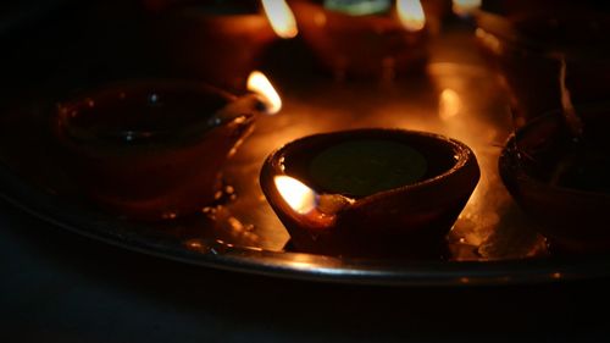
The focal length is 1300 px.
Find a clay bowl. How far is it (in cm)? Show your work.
Position in the image: (375, 206)
Endpoints: (267, 197), (472, 189)
Apparent size = sqrt((472 - 267)^2 + (197 - 189)^2) = 205 px
Physical size ≈ 6.1 cm
Depth = focal length * physical size / apparent size = 1300 * 6.1 / 205 = 38.7 cm
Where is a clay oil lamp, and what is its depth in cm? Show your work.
Position in the image: (155, 142)
Endpoints: (62, 161), (277, 110)
Apparent size = sqrt((277 - 62)^2 + (161 - 110)^2) = 221 px
Physical size ≈ 7.3 cm
Depth = focal length * physical size / apparent size = 1300 * 7.3 / 221 = 42.9 cm
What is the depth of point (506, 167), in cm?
39.3
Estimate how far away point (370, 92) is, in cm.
54.5
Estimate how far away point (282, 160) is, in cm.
40.8
